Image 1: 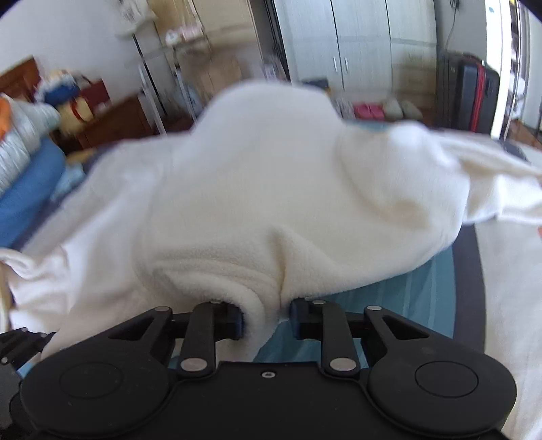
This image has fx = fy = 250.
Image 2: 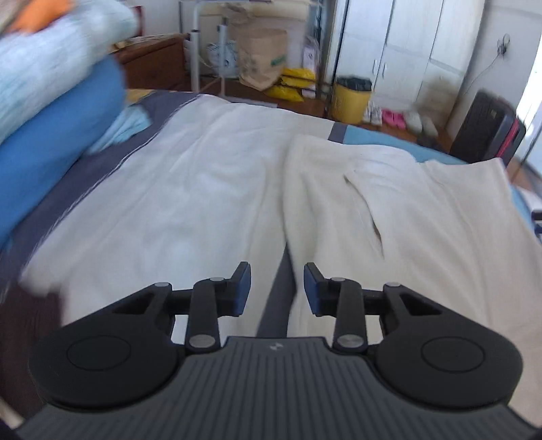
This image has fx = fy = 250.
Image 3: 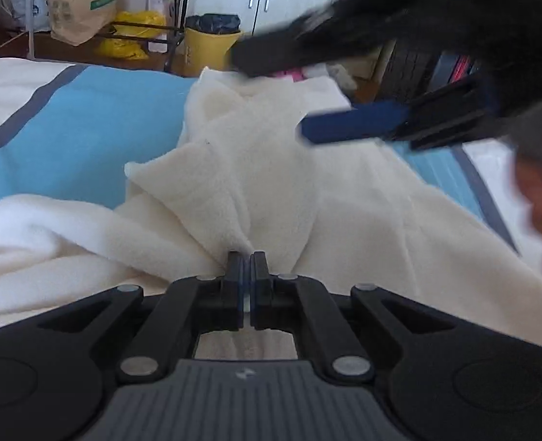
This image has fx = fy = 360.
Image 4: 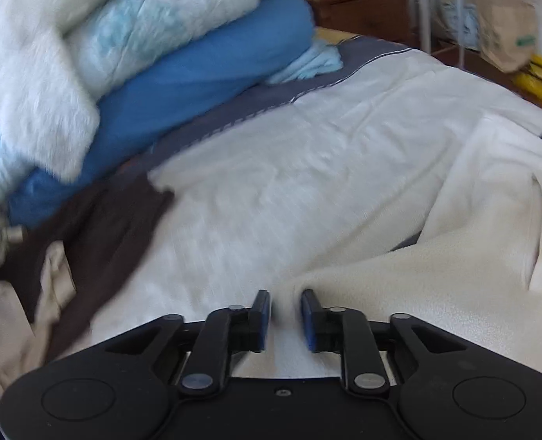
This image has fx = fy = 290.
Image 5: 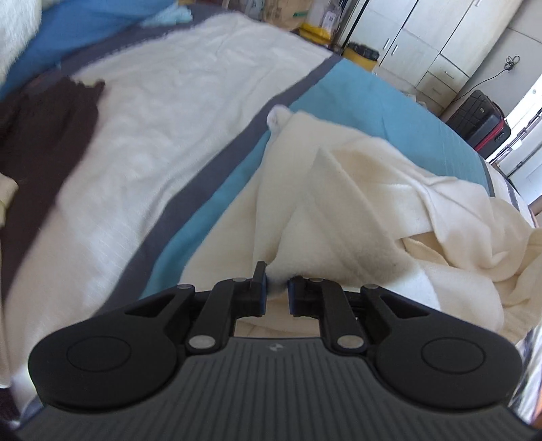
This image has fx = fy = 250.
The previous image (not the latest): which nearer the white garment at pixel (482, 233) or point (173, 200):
white garment at pixel (482, 233)
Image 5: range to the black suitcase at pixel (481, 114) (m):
0.94
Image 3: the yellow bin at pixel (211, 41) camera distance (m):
1.19
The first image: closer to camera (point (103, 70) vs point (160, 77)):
point (103, 70)
